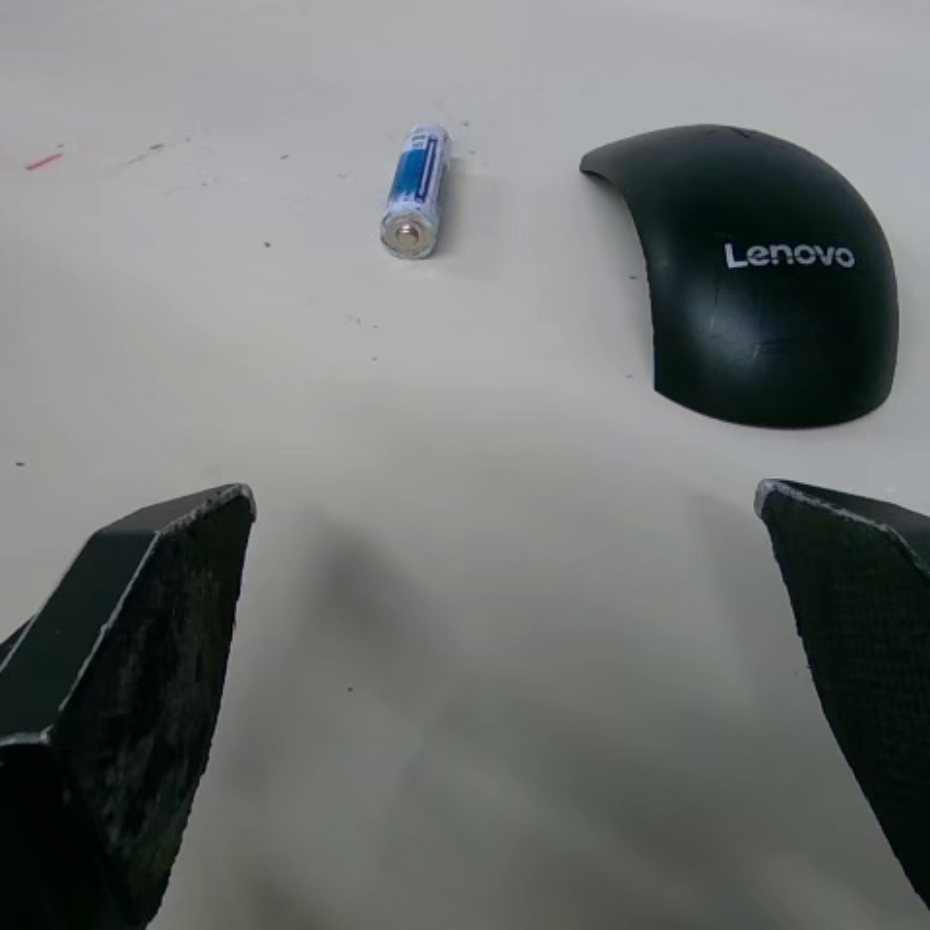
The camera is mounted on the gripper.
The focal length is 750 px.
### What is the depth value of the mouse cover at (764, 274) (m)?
about 0.145 m

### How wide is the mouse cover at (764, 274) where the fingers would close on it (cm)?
about 5.1 cm

